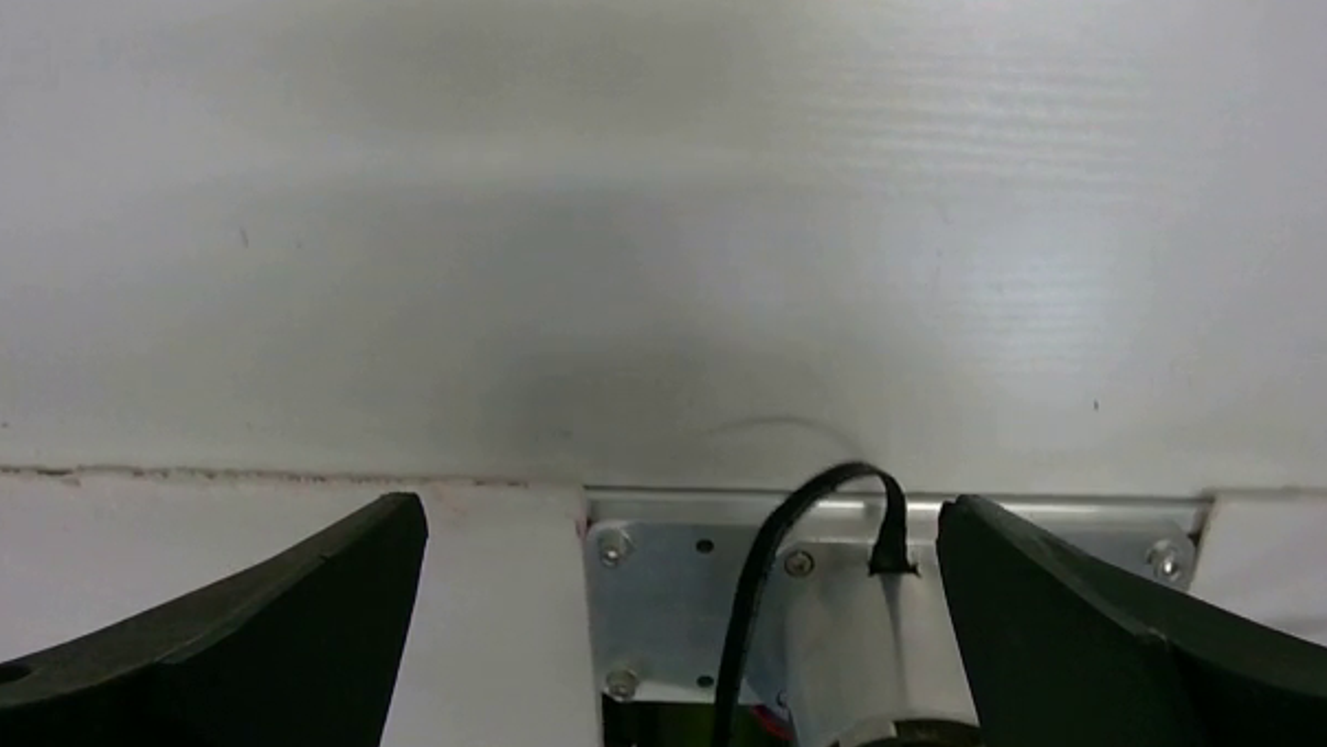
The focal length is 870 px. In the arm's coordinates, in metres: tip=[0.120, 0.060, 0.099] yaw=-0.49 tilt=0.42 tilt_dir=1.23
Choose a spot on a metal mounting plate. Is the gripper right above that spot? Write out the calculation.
Metal mounting plate: pixel (655, 603)
Going straight down, the gripper lands at: (708, 284)
Error right in the image ≈ -0.015 m
Error up in the image ≈ -0.095 m
Image right, in the arm's axes = (cos(yaw), sin(yaw)) = (cos(-0.49), sin(-0.49)) = (0.882, -0.471)
Image up, in the arm's axes = (-sin(yaw), cos(yaw)) = (0.471, 0.882)
Move = error right * image right + error up * image up = -0.015 * (0.882, -0.471) + (-0.095) * (0.471, 0.882) = (-0.058, -0.077) m
New position = tip + move = (0.120, 0.060) + (-0.058, -0.077) = (0.062, -0.017) m
Distance to move = sqrt((-0.058)^2 + (-0.077)^2) = 0.096 m
Lined up (within 0.02 m)? 0.096 >= 0.02, so no
